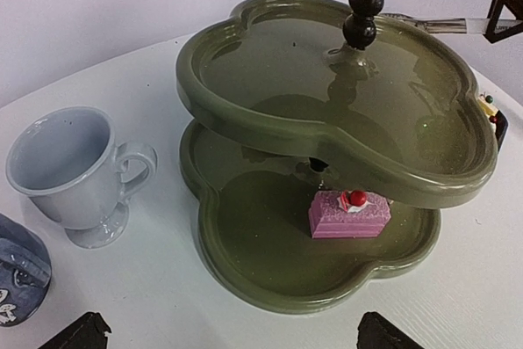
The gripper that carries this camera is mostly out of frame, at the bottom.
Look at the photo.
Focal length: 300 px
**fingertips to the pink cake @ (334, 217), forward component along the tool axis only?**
13.4 centimetres

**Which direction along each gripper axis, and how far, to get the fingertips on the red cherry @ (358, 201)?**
Right 10.1 centimetres, down 2.6 centimetres, forward 13.7 centimetres

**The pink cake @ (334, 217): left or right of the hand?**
Right

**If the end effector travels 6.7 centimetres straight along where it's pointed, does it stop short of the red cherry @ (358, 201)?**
Yes

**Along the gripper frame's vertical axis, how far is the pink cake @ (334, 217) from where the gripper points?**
Down 3.9 centimetres

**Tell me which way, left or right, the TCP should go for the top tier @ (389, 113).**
Right

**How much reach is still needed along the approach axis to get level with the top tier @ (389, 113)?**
10.7 centimetres

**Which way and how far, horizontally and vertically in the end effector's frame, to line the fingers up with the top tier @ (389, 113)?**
Right 9.7 centimetres, up 5.3 centimetres

